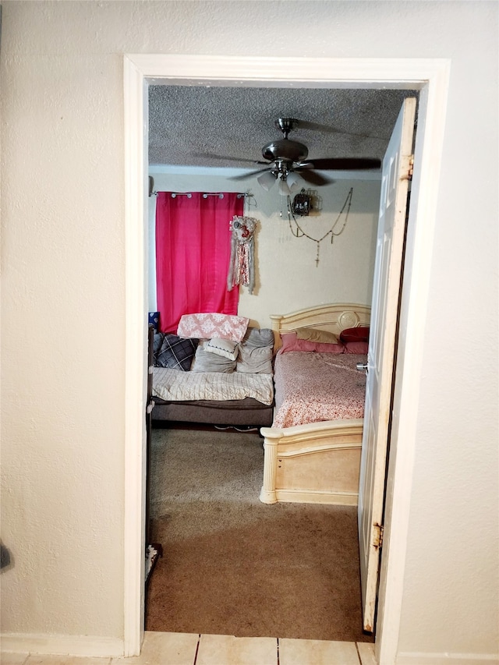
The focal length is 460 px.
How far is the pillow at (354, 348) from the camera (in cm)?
454.3
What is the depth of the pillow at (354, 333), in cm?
472.3
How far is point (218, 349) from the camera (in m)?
4.484
